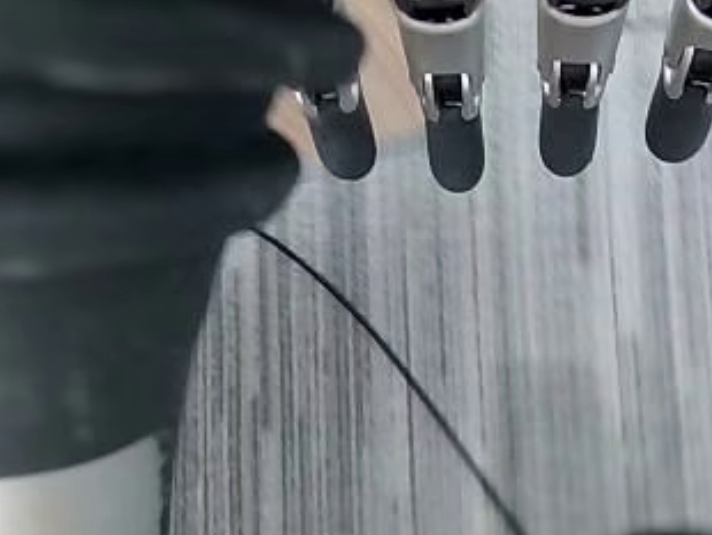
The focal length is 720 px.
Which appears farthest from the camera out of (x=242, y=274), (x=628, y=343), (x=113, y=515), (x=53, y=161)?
(x=242, y=274)

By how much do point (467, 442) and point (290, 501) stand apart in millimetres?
144

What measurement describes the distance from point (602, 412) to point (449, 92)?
15.98 inches

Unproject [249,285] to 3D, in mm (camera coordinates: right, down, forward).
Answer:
(-83, 15, 584)

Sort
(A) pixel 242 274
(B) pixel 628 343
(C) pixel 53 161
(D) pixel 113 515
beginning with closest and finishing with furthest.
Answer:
(C) pixel 53 161, (D) pixel 113 515, (B) pixel 628 343, (A) pixel 242 274

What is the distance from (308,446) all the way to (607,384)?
23.1cm

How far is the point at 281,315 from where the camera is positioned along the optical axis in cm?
57.4

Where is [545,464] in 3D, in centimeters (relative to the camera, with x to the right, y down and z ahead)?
(14.0, 14.5, 51.2)

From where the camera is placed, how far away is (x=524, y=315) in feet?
1.748

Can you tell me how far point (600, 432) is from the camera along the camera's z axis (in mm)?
507

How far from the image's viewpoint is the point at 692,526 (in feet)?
1.583

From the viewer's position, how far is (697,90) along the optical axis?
0.518 ft

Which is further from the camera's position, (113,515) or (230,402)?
(230,402)

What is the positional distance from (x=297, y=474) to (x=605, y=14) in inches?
18.58

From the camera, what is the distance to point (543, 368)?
0.523 metres

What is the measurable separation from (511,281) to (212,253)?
48.9cm

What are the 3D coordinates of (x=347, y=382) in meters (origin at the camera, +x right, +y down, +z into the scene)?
(-0.006, 0.088, 0.554)

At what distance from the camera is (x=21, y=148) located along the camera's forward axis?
49 mm

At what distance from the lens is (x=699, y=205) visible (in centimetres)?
51.8

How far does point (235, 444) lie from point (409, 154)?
0.264 metres

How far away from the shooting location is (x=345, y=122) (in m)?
0.169

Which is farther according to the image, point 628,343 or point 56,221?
point 628,343

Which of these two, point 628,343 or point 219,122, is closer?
point 219,122
